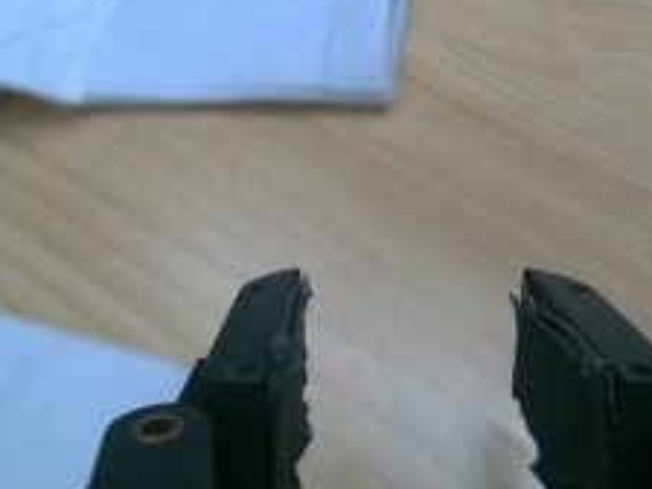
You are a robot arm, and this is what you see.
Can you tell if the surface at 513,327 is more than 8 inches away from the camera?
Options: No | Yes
No
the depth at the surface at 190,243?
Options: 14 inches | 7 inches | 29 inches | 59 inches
7 inches
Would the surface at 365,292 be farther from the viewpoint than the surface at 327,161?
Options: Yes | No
No
